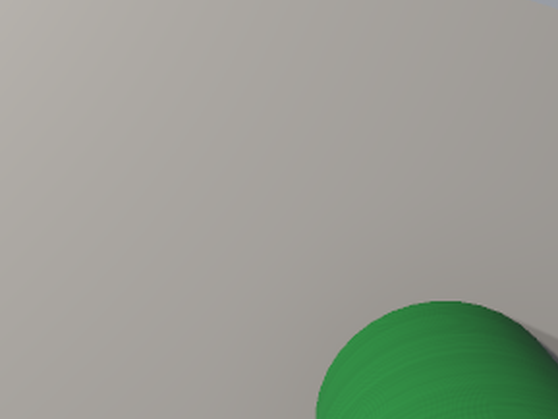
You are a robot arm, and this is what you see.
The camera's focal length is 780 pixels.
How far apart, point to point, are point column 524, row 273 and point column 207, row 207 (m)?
~0.101 m

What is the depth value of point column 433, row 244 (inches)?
~9.5 in

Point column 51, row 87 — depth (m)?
~0.241 m

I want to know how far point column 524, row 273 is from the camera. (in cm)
~24.1 cm

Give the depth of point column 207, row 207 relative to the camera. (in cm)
~24.4 cm

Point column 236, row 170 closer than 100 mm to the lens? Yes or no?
No

